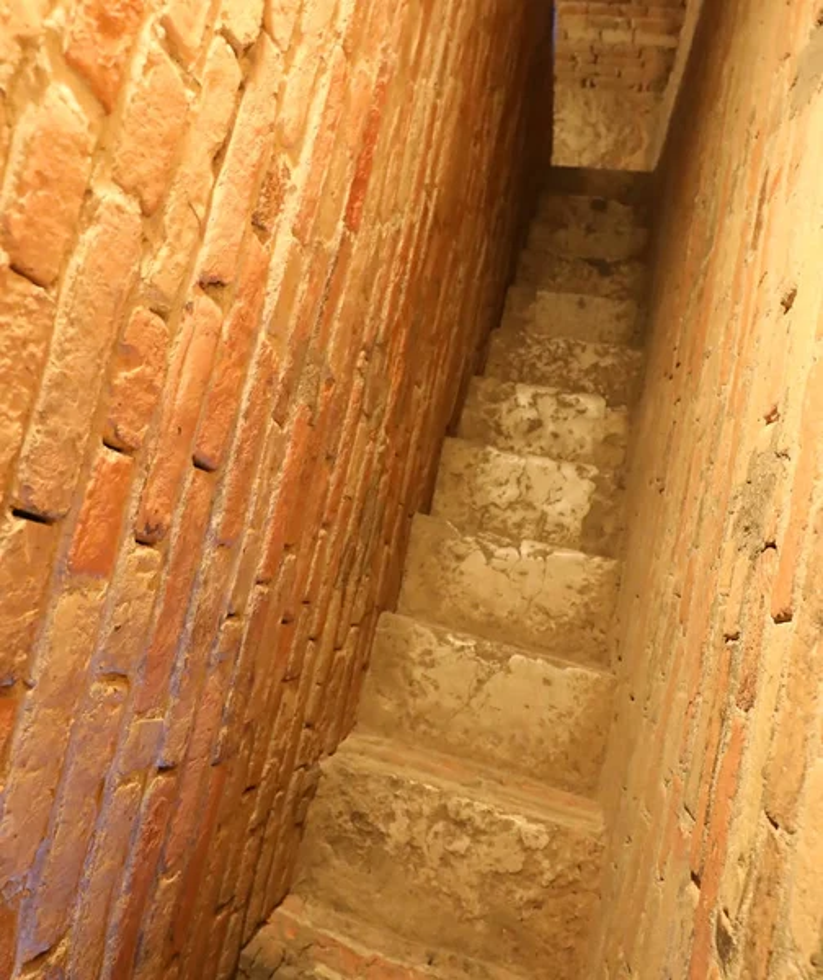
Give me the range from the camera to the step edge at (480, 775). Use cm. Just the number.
221
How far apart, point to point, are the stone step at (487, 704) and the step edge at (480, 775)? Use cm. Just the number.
14
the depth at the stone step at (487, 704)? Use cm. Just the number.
230
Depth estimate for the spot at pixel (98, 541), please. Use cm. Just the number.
144
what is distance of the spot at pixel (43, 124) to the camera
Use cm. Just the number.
129
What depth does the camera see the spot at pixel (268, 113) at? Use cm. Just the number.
156
